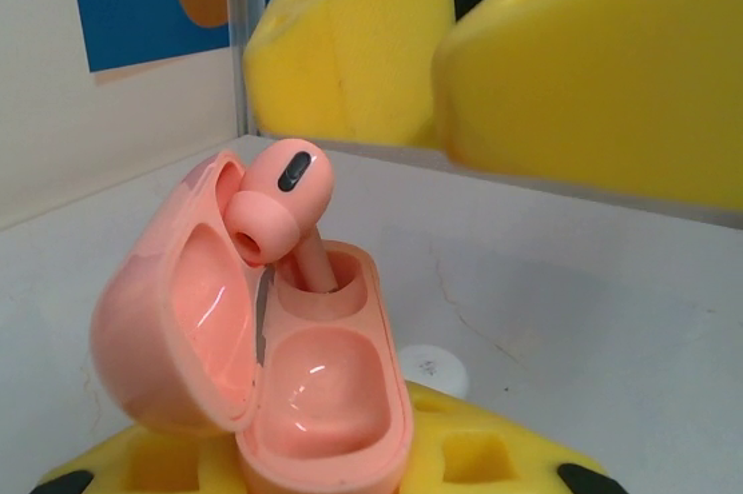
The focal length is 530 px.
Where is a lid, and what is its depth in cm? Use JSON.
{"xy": [174, 318], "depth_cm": 5.6}
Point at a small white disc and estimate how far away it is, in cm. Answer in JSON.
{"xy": [432, 367], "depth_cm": 30.9}
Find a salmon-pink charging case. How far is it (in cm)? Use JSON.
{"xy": [320, 418], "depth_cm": 6.8}
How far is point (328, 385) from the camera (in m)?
0.072
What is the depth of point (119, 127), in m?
0.657
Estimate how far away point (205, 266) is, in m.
0.067
